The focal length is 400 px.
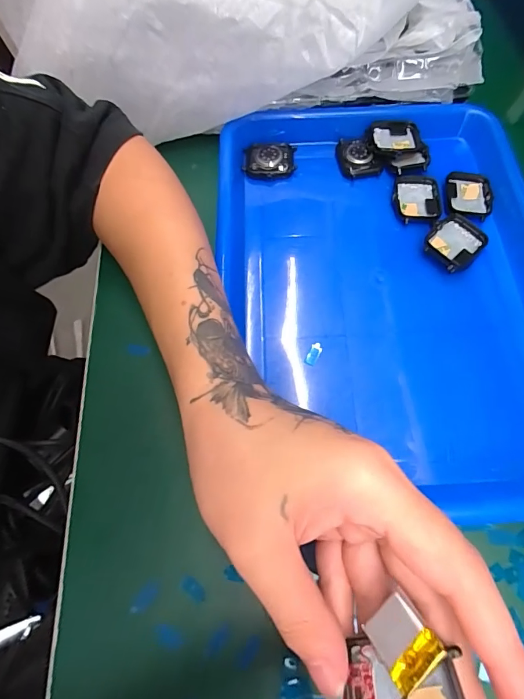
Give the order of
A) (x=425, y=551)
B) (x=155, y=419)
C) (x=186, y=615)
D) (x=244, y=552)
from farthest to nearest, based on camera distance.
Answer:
(x=155, y=419)
(x=186, y=615)
(x=244, y=552)
(x=425, y=551)

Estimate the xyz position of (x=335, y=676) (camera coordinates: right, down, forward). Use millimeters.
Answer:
(27, 113, 159)

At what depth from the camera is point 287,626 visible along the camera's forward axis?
16.0cm

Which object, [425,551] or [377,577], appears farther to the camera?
[377,577]

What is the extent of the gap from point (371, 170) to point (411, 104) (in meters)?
0.074

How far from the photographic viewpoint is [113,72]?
287 mm

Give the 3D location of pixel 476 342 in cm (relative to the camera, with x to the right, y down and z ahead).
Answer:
(16.2, -0.8, 29.4)

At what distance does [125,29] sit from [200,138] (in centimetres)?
10.5

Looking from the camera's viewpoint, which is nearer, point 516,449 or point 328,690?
point 328,690

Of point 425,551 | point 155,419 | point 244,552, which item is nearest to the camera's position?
point 425,551

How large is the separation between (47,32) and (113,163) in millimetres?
127

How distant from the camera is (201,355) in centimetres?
19.6

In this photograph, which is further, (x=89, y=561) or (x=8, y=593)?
(x=8, y=593)

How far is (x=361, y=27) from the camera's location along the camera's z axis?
255mm

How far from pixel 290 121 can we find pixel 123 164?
0.174m

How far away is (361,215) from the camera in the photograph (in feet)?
1.141

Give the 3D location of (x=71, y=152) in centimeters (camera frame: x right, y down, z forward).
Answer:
(-11.8, -12.6, 24.2)

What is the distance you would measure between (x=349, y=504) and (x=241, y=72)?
1.022 ft

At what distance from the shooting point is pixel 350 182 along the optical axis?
1.111ft

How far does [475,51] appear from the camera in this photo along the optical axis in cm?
29.8

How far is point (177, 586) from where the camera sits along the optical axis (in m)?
0.262

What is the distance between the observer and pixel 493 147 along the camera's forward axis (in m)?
0.329

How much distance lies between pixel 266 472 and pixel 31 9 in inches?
13.80
